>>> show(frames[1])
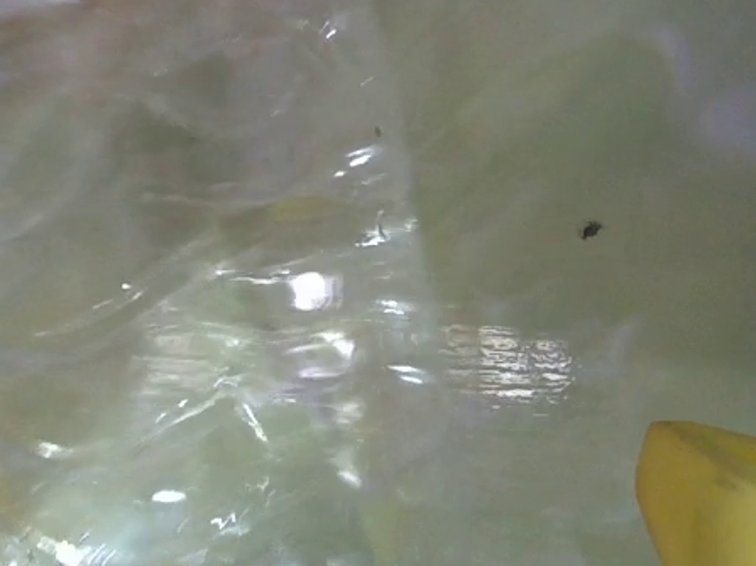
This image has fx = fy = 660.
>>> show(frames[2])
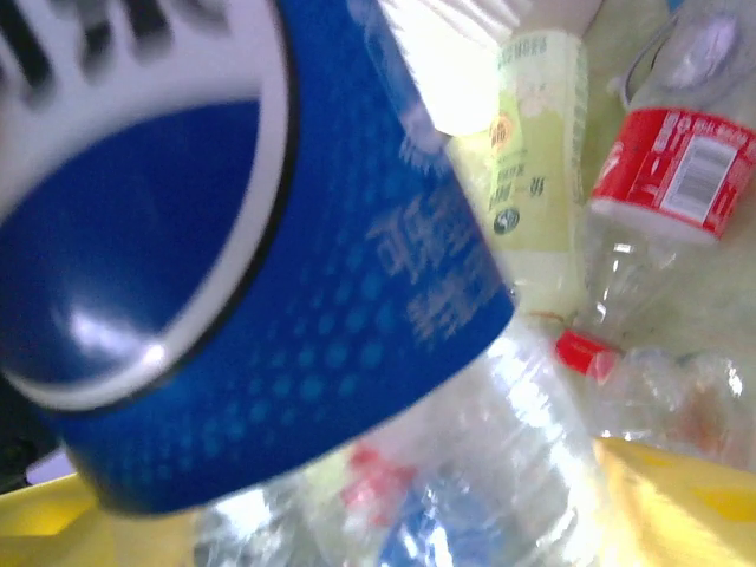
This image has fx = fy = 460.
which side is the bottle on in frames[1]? left
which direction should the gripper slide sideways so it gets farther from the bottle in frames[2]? left
